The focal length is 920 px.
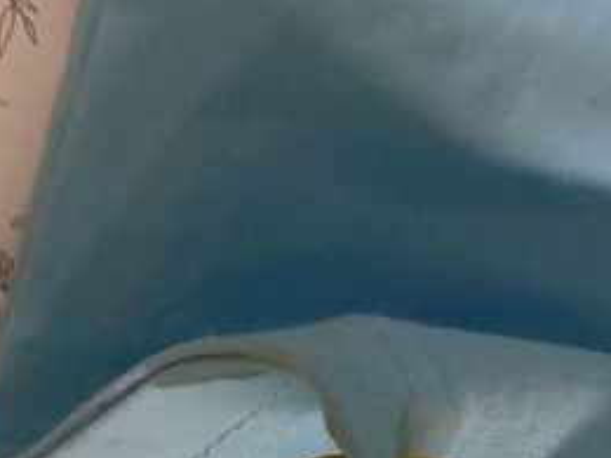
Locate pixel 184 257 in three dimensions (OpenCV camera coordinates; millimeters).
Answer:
(-19, 4, 146)

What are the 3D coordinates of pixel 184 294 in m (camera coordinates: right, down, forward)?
(-0.019, 0.010, 0.150)

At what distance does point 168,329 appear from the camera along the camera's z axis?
152 mm

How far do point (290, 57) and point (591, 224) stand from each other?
0.198ft

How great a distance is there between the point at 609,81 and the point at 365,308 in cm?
5.4

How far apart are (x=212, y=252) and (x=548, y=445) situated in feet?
0.216

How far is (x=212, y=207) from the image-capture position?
5.62 inches

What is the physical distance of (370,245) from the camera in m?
0.150

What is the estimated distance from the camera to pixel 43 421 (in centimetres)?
15.7

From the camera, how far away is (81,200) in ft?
0.456

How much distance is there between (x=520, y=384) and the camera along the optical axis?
0.148 metres

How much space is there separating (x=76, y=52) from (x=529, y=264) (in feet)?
0.267

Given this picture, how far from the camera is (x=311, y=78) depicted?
5.22 inches

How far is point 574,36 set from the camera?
0.132 meters

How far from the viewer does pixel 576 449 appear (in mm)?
161

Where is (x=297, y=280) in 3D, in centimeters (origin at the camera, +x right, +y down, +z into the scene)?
(-0.1, 0.8, 15.1)

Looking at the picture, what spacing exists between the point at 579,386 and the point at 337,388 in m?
0.082
